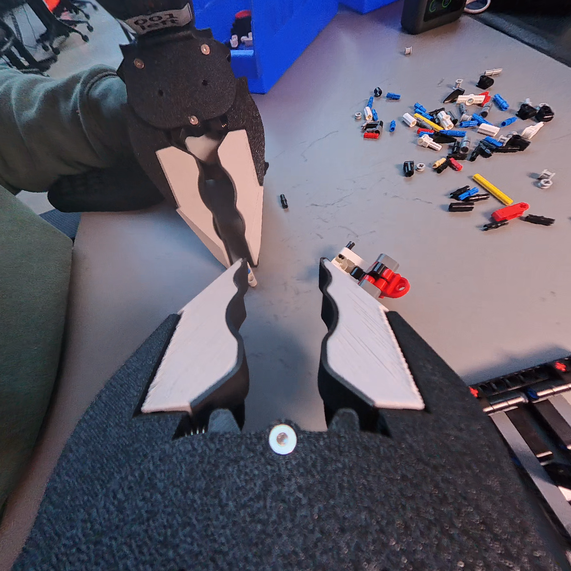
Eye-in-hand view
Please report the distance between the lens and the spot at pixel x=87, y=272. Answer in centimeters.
24.3 cm

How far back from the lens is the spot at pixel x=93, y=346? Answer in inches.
8.0 in

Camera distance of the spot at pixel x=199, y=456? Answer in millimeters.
49 mm

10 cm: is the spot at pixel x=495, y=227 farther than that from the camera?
yes

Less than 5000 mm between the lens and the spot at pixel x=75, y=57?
yes

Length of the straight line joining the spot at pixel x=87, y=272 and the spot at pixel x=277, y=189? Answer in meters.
0.212 m

